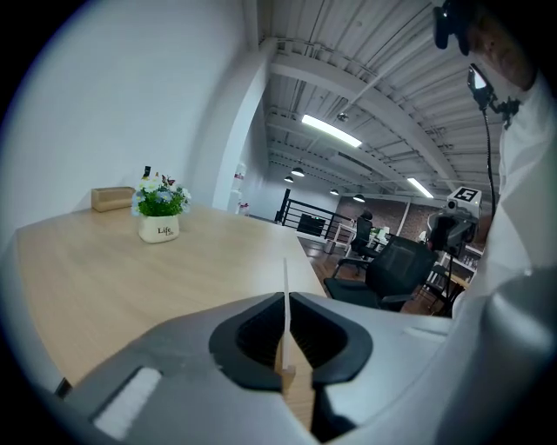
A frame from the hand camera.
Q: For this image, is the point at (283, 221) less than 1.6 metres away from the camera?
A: No.
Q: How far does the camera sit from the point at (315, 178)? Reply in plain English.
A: Roughly 4.30 metres from the viewpoint.
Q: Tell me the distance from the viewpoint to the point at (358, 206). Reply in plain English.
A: It's about 4.39 metres away.
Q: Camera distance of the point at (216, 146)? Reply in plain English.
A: About 1.03 metres.
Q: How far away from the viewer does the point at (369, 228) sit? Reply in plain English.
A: The depth is 2.29 metres.
